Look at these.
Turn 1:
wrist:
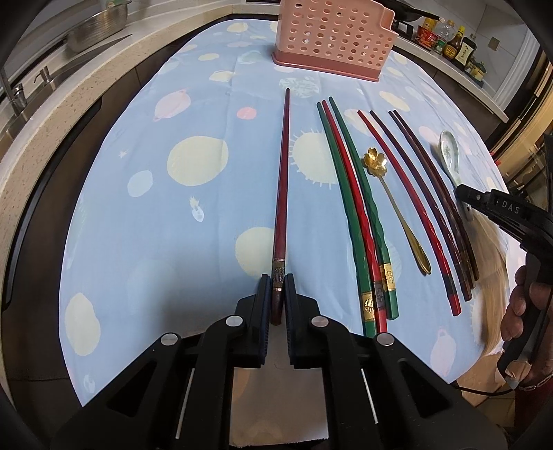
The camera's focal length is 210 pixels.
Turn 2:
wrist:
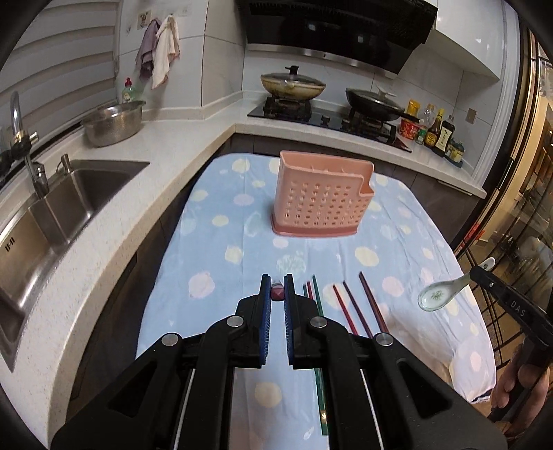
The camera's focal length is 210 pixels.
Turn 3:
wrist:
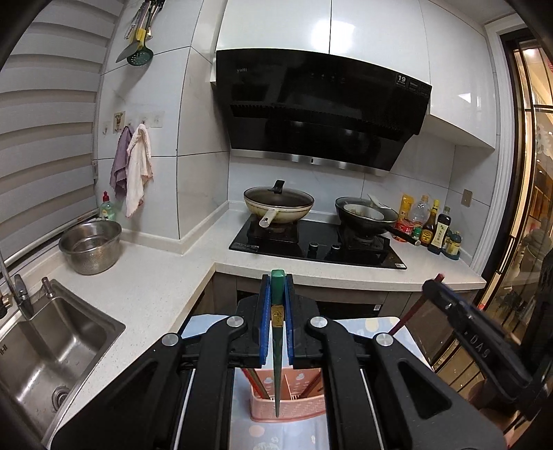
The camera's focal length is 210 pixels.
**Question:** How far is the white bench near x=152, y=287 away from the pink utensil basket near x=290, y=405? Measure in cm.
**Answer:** 49.5 cm

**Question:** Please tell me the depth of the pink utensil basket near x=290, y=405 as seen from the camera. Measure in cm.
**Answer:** 24.4 cm

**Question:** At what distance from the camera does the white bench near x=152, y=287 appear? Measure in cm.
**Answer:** 53.1 cm

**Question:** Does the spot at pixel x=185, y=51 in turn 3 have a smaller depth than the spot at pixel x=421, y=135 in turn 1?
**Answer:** no

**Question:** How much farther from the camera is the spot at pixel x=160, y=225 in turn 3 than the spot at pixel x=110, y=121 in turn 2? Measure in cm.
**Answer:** 22.8 cm

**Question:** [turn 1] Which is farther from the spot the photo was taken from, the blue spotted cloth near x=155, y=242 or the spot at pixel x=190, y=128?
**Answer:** the spot at pixel x=190, y=128

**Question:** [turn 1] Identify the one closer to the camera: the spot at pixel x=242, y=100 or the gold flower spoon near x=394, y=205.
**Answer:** the gold flower spoon near x=394, y=205

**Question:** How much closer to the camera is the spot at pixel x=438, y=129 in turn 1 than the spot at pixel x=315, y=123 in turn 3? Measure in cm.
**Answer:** 66.0 cm

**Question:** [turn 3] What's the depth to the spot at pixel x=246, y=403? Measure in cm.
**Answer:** 31.8 cm

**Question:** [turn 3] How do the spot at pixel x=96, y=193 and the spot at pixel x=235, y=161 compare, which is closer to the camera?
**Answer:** the spot at pixel x=96, y=193

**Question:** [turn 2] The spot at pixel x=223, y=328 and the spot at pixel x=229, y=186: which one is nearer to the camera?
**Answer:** the spot at pixel x=223, y=328

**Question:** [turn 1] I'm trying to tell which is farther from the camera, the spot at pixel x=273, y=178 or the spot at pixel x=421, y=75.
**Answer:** the spot at pixel x=421, y=75

